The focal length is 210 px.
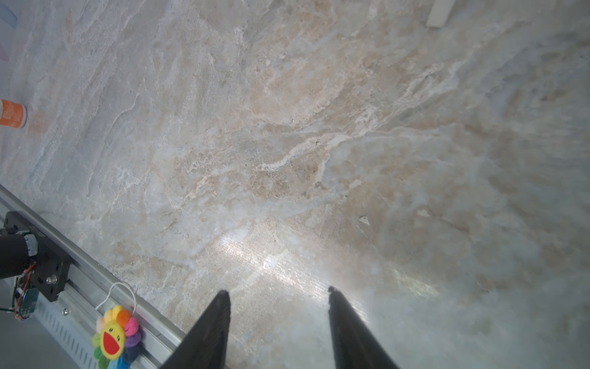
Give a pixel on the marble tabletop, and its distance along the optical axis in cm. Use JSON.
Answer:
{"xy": [287, 128], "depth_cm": 20.3}

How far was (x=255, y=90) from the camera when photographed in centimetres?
21.8

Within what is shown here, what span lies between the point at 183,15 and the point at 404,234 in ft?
1.099

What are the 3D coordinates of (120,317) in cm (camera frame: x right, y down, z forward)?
(-19.8, 15.5, 25.8)

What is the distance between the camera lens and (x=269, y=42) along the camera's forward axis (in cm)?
21.4

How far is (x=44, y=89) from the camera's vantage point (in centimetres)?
37.2

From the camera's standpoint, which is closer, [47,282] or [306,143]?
[306,143]

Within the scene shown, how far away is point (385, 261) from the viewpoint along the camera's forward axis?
0.167 meters

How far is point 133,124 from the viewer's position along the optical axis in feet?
0.924

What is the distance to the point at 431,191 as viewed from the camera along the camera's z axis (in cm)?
15.9

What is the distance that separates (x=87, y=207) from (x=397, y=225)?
0.406 meters

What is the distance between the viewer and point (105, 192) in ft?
0.972

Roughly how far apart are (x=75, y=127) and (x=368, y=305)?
0.465 meters

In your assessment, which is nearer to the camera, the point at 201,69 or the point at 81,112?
the point at 201,69

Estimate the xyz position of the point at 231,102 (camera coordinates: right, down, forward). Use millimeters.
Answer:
(-53, -84, 228)

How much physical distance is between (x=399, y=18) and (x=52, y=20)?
569 mm

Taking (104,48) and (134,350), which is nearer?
(134,350)

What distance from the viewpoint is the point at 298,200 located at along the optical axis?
19.6 cm
